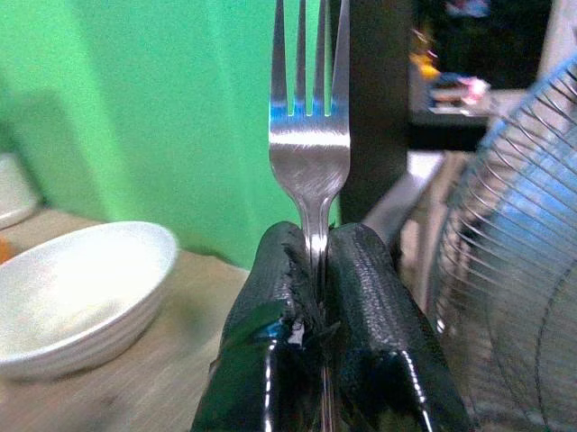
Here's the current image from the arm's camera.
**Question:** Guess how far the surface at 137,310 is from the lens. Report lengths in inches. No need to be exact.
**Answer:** approx. 9 inches

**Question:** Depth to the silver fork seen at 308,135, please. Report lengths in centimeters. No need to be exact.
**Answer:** approx. 11 centimeters

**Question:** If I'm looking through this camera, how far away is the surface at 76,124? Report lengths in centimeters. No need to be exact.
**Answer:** approx. 38 centimeters

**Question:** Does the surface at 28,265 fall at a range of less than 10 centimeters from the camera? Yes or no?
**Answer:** no

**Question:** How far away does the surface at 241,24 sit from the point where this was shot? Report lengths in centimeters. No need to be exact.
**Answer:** approx. 21 centimeters

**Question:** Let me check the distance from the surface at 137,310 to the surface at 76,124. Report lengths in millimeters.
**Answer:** approx. 254 millimeters

